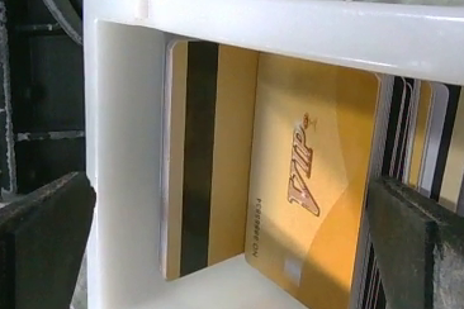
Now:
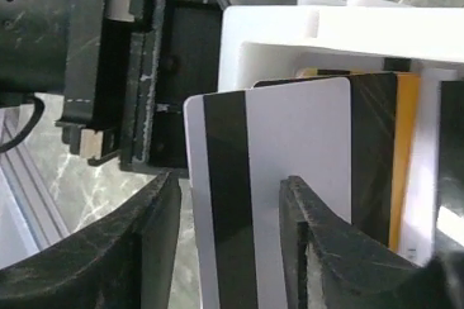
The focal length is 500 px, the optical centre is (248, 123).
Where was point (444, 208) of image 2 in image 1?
moved
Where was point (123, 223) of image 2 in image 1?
on the gripper
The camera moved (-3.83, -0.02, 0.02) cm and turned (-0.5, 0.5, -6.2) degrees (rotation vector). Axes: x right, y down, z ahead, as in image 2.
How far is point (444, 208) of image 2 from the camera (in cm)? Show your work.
Same point in image 1: it moved, so can't triangulate
Depth ≈ 16.1 cm
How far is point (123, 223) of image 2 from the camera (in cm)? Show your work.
Same point in image 1: it moves with the camera, so can't triangulate
Depth ≈ 10.1 cm
